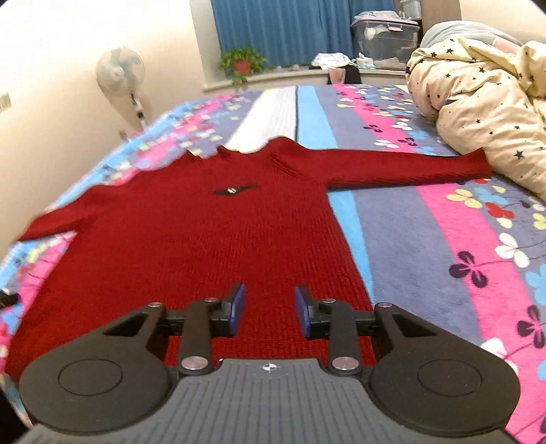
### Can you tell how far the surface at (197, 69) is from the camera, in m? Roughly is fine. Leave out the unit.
1.77

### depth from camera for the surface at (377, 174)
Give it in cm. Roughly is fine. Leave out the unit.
42

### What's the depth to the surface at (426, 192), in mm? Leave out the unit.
395

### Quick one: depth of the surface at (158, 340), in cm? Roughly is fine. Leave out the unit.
7

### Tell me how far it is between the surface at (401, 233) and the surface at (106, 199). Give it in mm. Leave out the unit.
603

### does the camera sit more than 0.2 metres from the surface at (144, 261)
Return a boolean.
true

